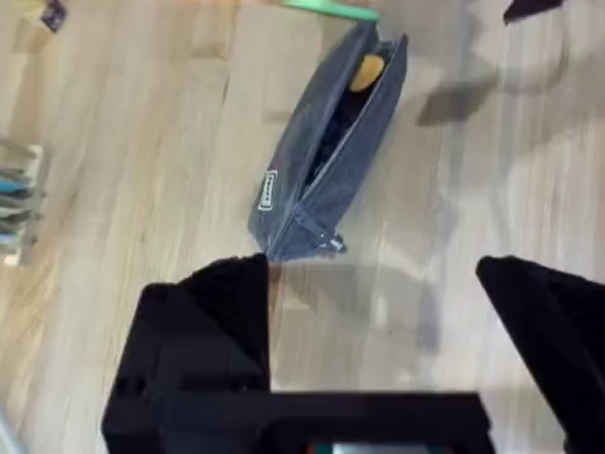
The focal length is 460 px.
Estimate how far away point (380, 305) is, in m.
0.44
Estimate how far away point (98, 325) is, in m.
0.46
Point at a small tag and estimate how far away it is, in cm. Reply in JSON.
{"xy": [266, 199], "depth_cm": 42.0}
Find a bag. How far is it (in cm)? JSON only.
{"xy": [303, 226], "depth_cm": 38.3}
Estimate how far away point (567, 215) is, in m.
0.44
